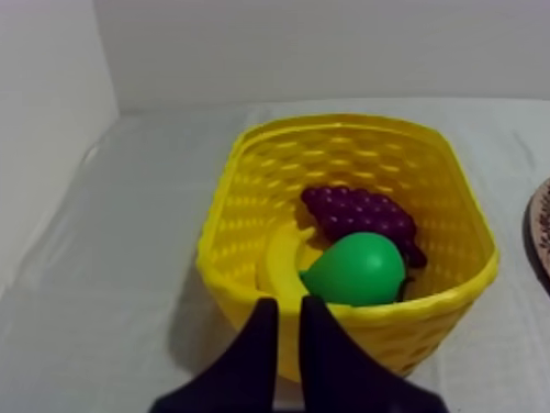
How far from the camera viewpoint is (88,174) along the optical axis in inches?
23.56

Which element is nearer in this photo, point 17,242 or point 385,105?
point 17,242

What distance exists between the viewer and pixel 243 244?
34.8cm

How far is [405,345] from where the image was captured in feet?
0.758

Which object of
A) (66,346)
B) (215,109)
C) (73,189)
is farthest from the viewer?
(215,109)

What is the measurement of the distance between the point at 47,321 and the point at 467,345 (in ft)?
1.264

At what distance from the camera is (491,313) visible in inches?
12.17

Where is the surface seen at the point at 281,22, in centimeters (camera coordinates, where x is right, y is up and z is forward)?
(1.0, 28.2, 61.0)

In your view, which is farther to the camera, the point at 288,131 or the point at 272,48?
the point at 272,48

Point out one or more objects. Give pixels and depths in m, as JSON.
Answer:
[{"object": "banana", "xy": [283, 258], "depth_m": 0.367}, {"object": "basket", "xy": [238, 220], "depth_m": 0.345}, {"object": "pear", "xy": [355, 269], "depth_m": 0.302}, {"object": "grapes", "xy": [360, 214], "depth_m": 0.370}]

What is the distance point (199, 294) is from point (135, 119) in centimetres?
46.7

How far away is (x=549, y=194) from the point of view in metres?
0.393

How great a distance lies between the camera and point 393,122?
1.208ft

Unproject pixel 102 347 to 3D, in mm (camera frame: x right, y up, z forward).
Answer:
(-153, -124, 339)

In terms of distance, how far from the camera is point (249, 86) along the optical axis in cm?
67.9

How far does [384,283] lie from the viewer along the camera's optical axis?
0.300 meters

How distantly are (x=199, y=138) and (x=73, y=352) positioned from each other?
0.369m

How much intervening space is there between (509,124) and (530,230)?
23.3 cm
